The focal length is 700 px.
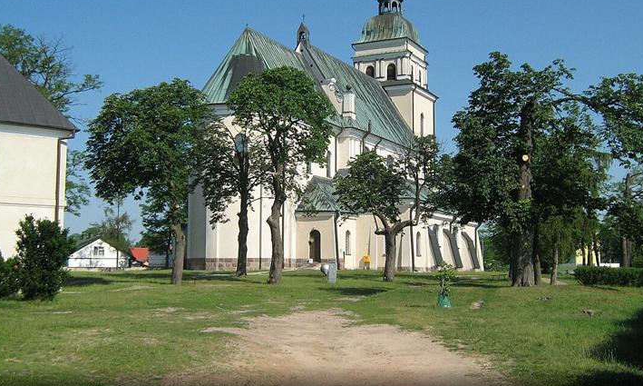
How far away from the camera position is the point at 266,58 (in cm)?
5351

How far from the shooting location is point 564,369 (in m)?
10.7

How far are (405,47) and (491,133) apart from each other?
146ft

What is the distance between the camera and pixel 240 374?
10575 mm

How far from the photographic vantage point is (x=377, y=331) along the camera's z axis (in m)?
15.8

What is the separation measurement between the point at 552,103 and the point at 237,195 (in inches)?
697

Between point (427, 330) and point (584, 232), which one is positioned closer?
point (427, 330)

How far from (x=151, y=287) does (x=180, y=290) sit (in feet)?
7.96

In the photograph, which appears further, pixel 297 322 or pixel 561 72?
pixel 561 72

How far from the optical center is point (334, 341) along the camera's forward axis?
14430 mm

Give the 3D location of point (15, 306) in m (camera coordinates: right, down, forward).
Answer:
(-8.50, 3.15, 19.62)

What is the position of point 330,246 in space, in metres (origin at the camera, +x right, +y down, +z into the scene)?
(0.69, 4.06, 53.32)

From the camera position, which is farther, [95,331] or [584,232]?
[584,232]

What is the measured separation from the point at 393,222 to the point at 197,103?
13.0 m

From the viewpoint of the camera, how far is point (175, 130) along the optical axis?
31.6 meters

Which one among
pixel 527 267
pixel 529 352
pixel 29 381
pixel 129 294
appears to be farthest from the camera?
pixel 527 267

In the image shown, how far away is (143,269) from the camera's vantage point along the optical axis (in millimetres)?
66115

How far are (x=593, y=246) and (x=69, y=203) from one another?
3963 centimetres

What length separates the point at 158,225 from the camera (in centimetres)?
7386

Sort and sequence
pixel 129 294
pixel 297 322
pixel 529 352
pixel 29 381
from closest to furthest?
1. pixel 29 381
2. pixel 529 352
3. pixel 297 322
4. pixel 129 294

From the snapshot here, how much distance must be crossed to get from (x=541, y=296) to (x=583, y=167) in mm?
7655

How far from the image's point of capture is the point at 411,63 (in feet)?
237

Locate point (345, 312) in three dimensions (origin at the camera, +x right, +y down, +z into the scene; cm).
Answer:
(71, 348, 2043)
